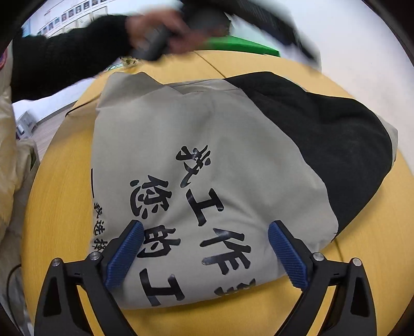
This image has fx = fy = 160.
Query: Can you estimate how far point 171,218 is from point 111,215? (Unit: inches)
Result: About 1.9 inches.
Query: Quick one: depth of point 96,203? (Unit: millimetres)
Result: About 108 millimetres.
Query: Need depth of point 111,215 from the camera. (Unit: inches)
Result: About 4.1 inches.
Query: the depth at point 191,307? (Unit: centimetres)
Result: About 8.3 centimetres.
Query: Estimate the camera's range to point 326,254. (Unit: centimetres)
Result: About 10.2 centimetres.
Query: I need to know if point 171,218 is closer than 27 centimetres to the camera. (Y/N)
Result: Y.
